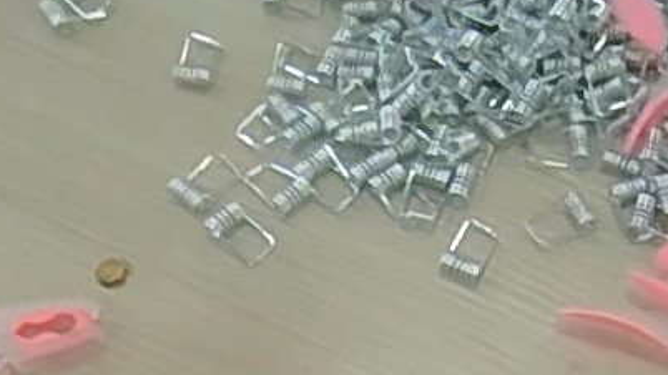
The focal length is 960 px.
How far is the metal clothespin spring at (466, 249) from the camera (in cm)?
32.8
